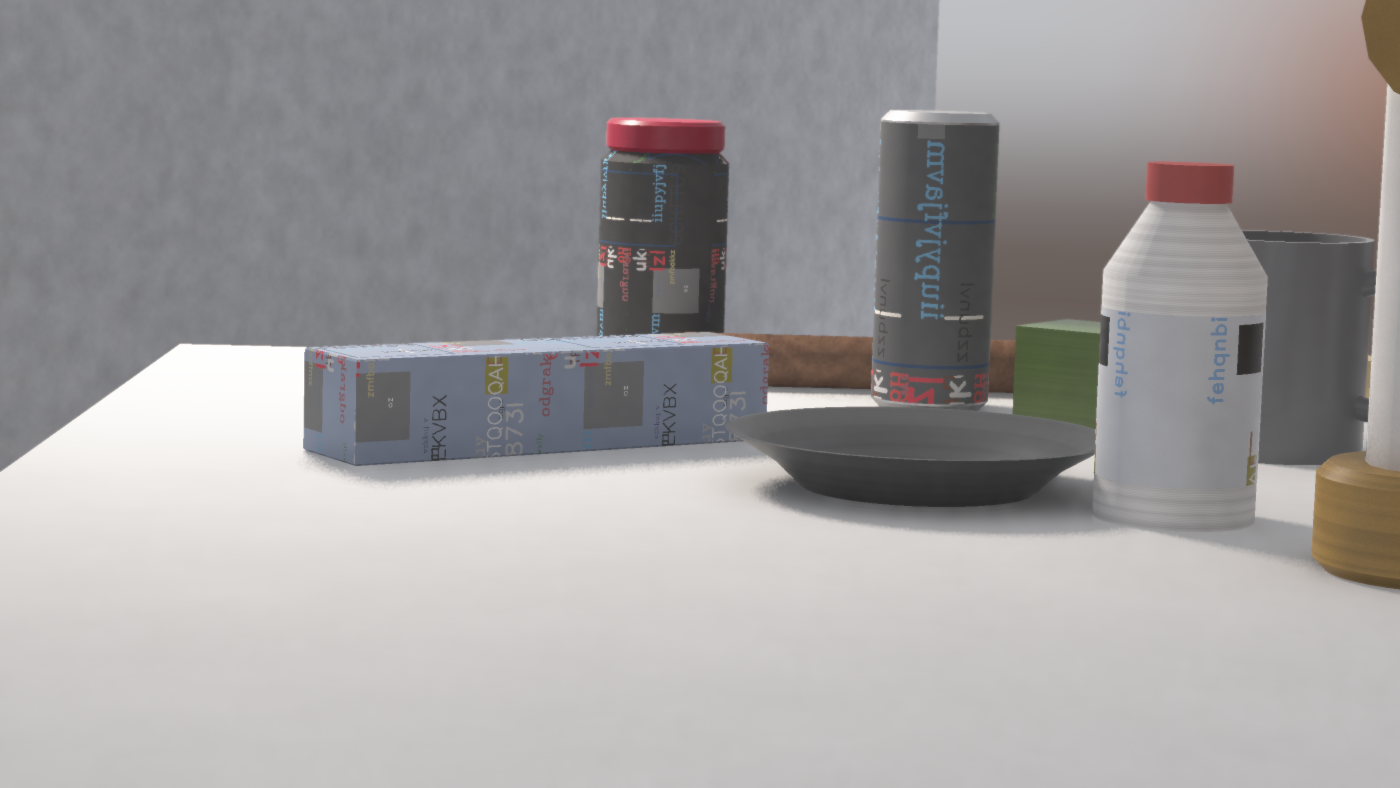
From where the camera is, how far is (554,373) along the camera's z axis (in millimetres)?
1112

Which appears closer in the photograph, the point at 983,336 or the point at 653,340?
the point at 653,340

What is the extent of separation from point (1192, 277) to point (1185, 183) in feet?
0.112

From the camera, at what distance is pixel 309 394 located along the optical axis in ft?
3.608

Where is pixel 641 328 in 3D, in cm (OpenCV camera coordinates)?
(-2.8, -3.2, 137.3)

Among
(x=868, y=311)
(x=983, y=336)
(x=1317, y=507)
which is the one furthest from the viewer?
(x=868, y=311)

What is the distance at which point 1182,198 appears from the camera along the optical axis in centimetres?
97.7

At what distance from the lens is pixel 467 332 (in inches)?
205.49

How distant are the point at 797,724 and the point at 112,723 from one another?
0.533 ft

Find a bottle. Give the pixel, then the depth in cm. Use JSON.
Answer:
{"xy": [1181, 361], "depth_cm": 97.0}

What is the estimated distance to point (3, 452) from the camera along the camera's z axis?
14.208 ft

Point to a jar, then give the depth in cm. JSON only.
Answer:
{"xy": [662, 227], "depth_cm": 136.5}

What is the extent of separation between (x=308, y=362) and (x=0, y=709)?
431 millimetres

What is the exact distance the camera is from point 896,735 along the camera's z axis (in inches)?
26.66

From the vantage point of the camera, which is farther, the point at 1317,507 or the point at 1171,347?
the point at 1171,347

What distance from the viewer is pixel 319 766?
2.078 feet

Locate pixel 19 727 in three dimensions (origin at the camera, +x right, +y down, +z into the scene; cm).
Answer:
(-15.8, 7.8, 66.0)

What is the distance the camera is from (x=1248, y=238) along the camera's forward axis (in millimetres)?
1201

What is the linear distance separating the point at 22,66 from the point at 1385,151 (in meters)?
3.636
